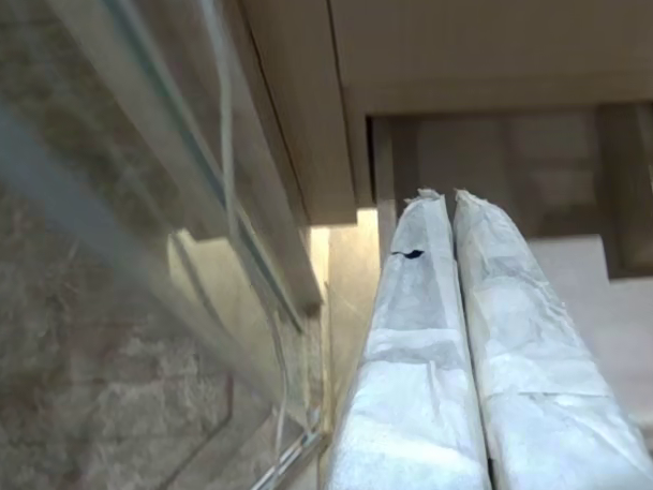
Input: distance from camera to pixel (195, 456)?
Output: From the look of it, pixel (195, 456) is 0.910 meters from the camera.
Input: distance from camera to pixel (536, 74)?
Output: From the look of it, pixel (536, 74) is 0.563 meters from the camera.
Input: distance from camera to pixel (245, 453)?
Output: From the look of it, pixel (245, 453) is 0.900 meters from the camera.
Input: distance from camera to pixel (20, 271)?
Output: From the look of it, pixel (20, 271) is 1.025 meters from the camera.
